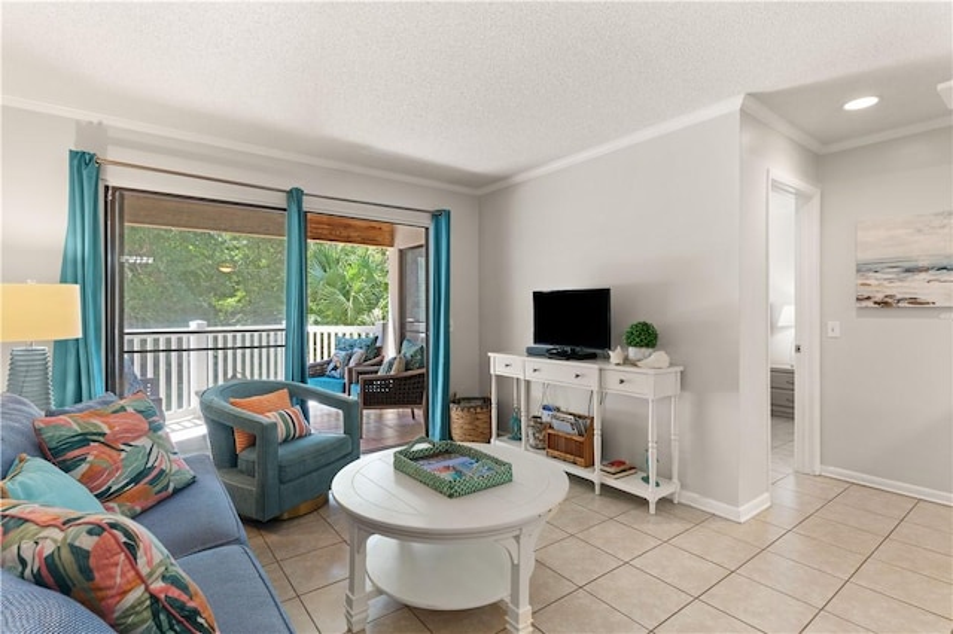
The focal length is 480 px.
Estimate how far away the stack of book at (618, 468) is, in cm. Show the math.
Opposite edges: (600, 472), (635, 466)
True size ≈ 24.4 cm
Size in the image = √((635 - 600)² + (472 - 466)²) = 36 px
Distance = focal length · true size / size in the image = 480 · 24.4 / 36 = 325.3 cm
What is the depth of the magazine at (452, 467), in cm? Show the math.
Opposite edges: (418, 466), (498, 466)
True size ≈ 36.4 cm
Size in the image = 498 - 418 = 80 px
Distance = focal length · true size / size in the image = 480 · 36.4 / 80 = 218.4 cm
